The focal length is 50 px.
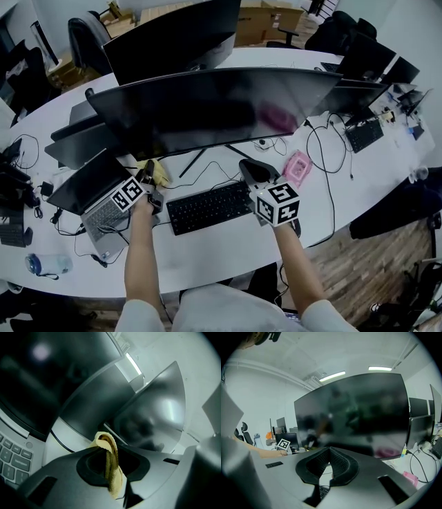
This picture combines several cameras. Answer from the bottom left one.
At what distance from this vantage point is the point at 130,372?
213.9 cm

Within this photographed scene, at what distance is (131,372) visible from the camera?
7.028 ft

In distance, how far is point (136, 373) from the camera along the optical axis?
2.196m

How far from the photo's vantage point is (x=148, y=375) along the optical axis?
192.1 cm

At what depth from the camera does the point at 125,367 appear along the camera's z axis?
2004 millimetres

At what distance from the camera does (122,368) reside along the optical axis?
78.71 inches

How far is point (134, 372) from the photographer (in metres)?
2.159
